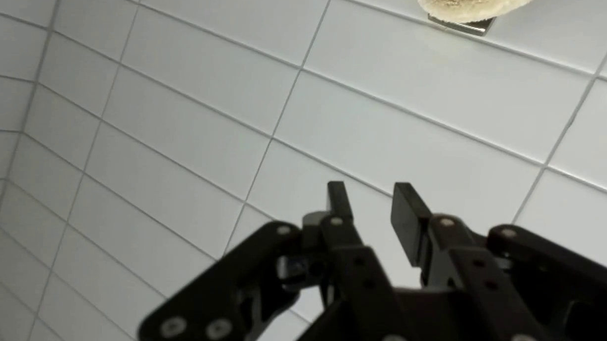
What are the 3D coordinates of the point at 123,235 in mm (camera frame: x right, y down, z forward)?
(-222, 81, 451)

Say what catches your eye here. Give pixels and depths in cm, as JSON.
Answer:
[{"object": "shiny metal fitting", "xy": [478, 28], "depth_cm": 29.1}, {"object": "white tiled wall", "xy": [424, 136], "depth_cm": 31.6}]

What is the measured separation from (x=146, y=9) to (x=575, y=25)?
0.42 meters

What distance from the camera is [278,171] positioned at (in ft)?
1.22

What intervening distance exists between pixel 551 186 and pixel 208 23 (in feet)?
1.18

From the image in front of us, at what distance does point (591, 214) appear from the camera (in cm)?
27.3

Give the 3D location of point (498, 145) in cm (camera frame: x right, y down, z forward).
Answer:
(15.8, -2.0, 29.5)

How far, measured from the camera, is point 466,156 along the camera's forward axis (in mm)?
304

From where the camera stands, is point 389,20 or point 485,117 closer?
point 485,117

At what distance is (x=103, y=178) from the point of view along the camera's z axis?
0.46m

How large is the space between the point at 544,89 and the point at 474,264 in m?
0.25

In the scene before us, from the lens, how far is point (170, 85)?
1.368 ft

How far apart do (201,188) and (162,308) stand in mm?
333

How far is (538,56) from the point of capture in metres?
0.28

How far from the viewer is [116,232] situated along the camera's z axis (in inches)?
17.96

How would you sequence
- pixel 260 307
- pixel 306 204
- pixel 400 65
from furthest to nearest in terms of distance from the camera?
pixel 306 204 > pixel 400 65 > pixel 260 307

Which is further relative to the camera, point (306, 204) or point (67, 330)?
point (67, 330)

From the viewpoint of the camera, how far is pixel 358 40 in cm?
33.5
